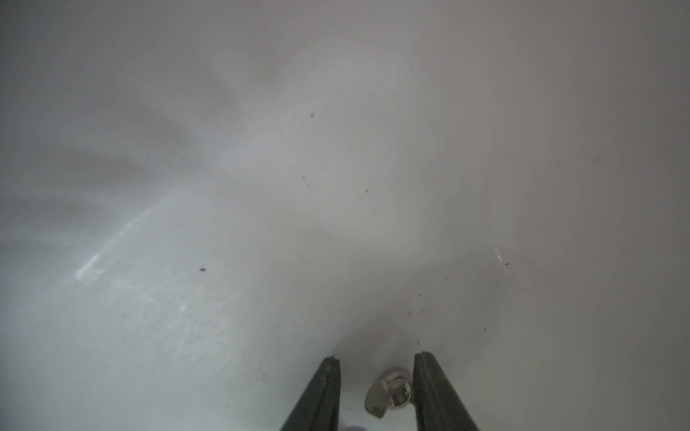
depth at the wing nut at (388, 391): 3.9 in.
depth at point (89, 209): 2.7 in.
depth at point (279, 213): 3.4 in.
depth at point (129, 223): 2.9 in.
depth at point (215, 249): 3.2 in.
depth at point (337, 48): 3.4 in.
